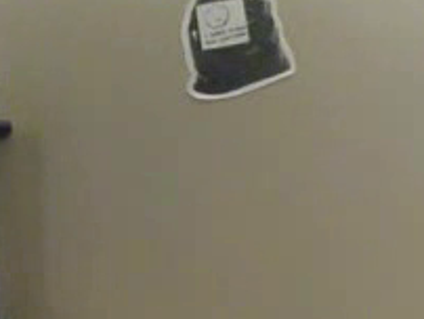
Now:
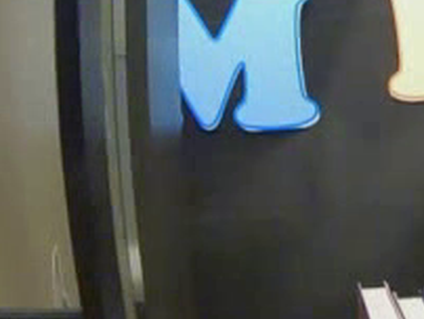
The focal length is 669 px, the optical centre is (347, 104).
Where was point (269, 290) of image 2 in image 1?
out of view
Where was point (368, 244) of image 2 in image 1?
out of view
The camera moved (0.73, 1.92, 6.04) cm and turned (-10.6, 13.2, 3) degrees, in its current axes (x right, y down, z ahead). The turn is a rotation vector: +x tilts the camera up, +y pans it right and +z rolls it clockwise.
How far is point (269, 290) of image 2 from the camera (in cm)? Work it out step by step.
Same point in image 1: out of view, so can't triangulate
Estimated depth ≈ 101.0 cm
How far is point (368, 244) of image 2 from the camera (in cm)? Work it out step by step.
Same point in image 1: out of view, so can't triangulate
Estimated depth ≈ 105.0 cm
